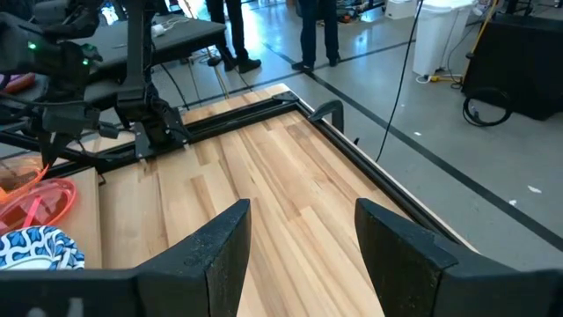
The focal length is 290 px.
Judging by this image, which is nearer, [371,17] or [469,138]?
[469,138]

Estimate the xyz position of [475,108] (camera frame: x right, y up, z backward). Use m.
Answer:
(1.473, 0.388, -2.120)

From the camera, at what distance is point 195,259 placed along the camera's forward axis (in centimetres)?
6.1

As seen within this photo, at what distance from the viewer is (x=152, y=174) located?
2.105 feet

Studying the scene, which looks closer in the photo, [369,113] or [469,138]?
[469,138]

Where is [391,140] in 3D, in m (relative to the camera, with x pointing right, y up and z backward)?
(0.781, 0.138, -1.970)

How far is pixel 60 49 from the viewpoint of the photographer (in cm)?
41.5

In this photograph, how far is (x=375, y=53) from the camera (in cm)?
320.6

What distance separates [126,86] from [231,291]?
0.644 metres

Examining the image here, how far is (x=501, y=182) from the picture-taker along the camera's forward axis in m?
1.569

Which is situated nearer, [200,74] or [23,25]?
[23,25]

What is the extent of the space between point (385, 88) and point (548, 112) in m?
1.121

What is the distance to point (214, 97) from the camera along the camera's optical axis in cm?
276.9

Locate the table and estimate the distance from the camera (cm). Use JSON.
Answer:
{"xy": [198, 35], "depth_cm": 100.0}

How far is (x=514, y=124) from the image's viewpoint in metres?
1.942

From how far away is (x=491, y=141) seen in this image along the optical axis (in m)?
1.845

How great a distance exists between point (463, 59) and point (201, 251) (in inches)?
135.34

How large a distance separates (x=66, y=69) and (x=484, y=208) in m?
1.764
